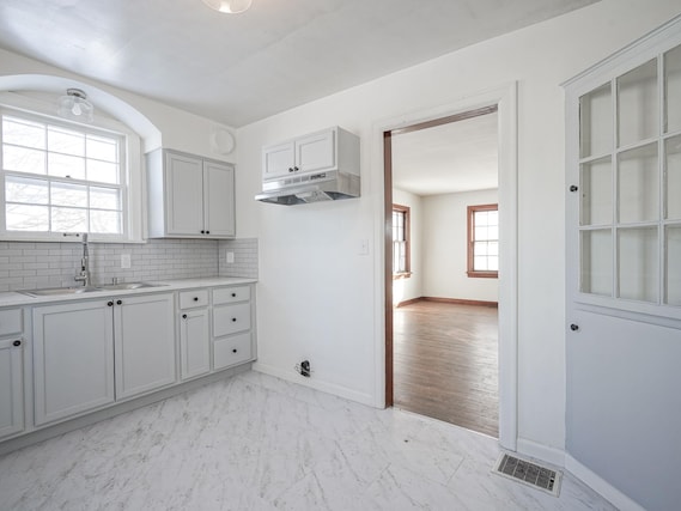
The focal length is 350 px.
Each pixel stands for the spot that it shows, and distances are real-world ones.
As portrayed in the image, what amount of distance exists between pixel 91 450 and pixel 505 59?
360 centimetres

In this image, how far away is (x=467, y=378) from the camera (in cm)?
348

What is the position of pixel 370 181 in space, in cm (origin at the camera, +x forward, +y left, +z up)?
(286, -24, 60)

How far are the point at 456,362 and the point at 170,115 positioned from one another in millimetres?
3916

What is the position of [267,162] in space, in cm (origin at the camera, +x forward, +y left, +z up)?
(308, 65, 82)

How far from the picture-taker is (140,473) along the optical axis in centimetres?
195

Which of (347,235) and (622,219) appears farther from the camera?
(347,235)

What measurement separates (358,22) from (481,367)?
3.38 metres

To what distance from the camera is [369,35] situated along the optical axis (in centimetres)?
224

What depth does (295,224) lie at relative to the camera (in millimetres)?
3362

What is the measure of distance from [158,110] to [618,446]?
4.04 meters

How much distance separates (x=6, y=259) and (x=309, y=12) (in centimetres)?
276

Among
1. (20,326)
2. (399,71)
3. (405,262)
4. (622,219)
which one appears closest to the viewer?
(622,219)

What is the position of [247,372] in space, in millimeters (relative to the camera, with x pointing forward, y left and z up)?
(3645, 981, -1226)

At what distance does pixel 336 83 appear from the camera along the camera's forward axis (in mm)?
2861

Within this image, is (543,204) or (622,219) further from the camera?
(543,204)

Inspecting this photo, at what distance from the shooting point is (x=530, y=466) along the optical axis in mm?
2087

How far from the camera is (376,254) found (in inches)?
112

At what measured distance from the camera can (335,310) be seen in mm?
3101

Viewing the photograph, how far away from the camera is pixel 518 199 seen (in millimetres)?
2222

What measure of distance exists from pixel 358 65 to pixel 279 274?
6.49 feet

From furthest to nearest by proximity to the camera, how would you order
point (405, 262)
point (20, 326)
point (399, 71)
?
point (405, 262), point (399, 71), point (20, 326)

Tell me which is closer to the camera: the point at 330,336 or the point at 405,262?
the point at 330,336
